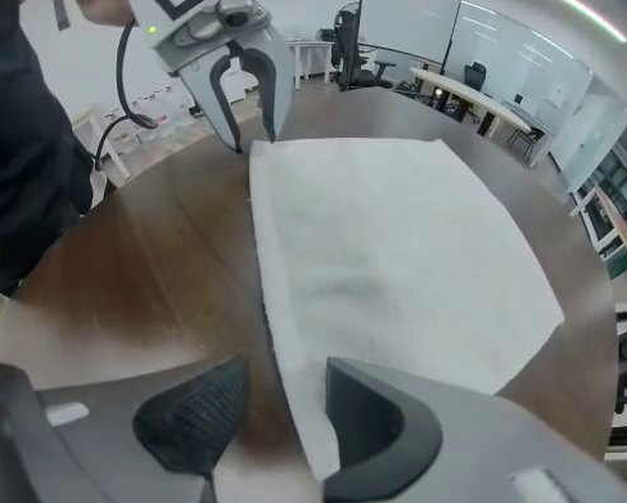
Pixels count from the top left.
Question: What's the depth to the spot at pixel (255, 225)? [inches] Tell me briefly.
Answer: That's 6.1 inches.

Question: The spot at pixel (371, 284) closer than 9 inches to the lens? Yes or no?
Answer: Yes

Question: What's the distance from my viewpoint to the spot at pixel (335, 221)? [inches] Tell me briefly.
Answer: Estimated at 6.5 inches.

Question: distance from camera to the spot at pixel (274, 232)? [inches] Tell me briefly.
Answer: 6.1 inches.

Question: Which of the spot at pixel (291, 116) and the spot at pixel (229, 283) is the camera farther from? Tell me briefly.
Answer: The spot at pixel (291, 116), by depth.

